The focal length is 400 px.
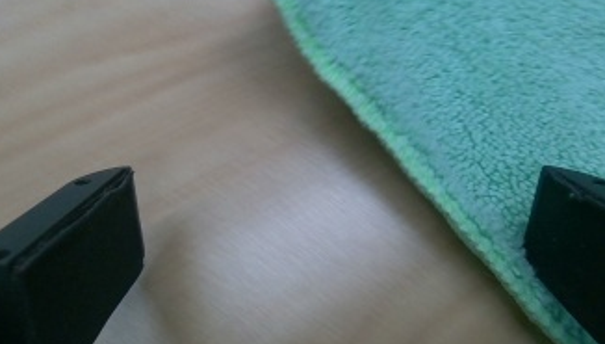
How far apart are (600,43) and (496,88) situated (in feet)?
0.114

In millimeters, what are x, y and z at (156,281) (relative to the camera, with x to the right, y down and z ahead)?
(-36, 27, 99)

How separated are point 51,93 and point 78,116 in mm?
13

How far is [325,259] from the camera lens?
99 millimetres

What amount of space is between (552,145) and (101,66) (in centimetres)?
13.0

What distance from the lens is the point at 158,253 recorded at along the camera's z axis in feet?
0.336

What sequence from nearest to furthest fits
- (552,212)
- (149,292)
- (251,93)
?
(552,212)
(149,292)
(251,93)

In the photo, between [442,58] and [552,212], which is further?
[442,58]

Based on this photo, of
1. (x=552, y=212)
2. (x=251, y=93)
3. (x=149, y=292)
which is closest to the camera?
(x=552, y=212)

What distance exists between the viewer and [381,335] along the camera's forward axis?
0.091 meters

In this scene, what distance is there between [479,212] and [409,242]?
19mm

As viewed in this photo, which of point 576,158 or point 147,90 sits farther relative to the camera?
point 147,90

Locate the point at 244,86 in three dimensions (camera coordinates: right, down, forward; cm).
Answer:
(-1.7, -2.5, 12.2)

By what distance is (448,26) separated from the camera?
11.0 cm

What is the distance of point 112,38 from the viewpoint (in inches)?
5.21

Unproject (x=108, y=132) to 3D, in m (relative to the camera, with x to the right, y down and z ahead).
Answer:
(-0.056, -0.011, 0.118)

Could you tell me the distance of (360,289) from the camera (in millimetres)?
96

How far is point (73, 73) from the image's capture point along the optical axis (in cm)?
12.7

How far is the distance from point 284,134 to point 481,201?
0.178 feet

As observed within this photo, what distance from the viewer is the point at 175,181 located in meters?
0.110

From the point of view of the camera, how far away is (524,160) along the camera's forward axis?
0.309 feet
